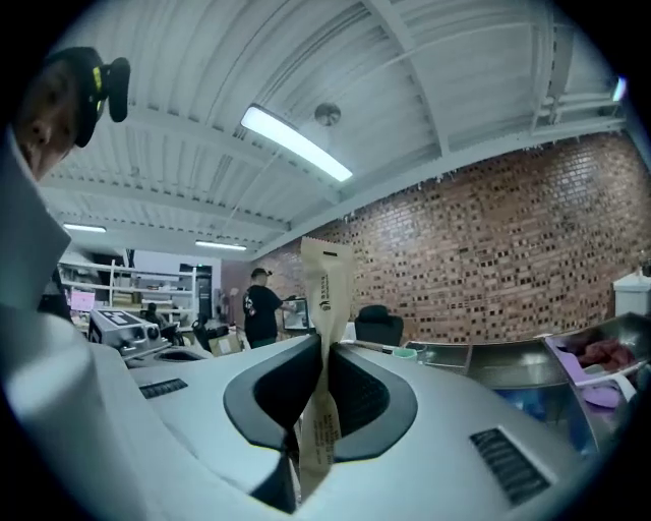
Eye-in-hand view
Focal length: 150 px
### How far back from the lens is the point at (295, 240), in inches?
Roughly 203.0 inches.

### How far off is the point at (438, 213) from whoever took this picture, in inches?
Its depth is about 100.3 inches.

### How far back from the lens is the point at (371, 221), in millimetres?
Estimated at 3499 millimetres.

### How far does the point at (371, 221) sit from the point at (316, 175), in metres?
Estimated: 1.687 metres.

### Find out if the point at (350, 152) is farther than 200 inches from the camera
no

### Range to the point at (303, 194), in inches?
Close to 153.1 inches.

